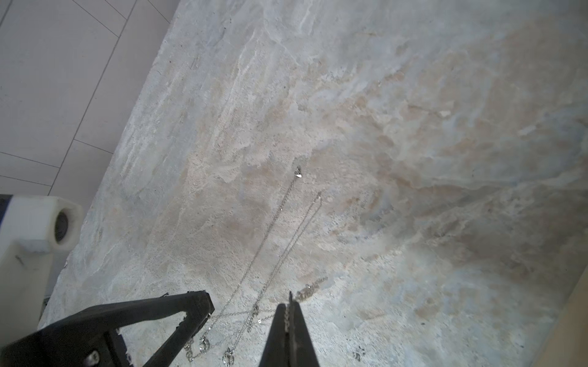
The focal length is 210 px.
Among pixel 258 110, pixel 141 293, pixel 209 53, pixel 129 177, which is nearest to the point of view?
pixel 258 110

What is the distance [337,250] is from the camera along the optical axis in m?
0.20

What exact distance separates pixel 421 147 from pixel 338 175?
77 mm

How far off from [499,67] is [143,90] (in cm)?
55.2

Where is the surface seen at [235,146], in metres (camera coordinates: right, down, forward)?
(-0.068, -0.062, 0.286)

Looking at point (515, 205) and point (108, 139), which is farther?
point (108, 139)

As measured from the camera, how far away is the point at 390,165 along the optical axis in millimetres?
196

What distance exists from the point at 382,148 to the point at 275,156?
121 mm

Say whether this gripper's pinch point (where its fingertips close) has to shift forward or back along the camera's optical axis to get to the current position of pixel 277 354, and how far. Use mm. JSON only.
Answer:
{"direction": "back", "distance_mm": 31}

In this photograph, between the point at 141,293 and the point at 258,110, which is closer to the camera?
the point at 258,110

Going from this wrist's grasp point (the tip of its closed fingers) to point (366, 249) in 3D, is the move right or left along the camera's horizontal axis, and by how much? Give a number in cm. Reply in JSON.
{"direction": "right", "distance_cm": 7.4}

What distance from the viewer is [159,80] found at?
0.41 m

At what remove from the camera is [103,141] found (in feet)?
1.49

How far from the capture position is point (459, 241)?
16.2 cm

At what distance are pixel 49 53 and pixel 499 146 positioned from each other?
0.64m

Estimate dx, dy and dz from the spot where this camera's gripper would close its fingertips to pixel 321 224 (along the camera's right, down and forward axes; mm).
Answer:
(37, -22, 118)

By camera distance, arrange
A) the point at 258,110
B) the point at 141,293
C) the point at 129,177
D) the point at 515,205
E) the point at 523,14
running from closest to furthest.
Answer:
the point at 515,205 < the point at 523,14 < the point at 258,110 < the point at 141,293 < the point at 129,177

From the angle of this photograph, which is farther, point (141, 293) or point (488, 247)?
point (141, 293)

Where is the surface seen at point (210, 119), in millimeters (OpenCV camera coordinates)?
(-116, -109, 321)

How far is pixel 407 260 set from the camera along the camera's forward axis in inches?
6.88

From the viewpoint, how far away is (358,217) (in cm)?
19.8

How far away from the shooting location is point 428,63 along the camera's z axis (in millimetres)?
199

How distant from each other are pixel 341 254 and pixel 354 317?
0.05 metres

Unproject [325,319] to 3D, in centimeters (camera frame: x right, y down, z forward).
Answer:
(3.8, 10.9, 19.3)

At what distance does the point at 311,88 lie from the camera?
0.25m

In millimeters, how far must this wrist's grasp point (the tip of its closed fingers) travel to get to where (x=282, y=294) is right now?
129

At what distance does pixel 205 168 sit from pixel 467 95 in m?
0.31
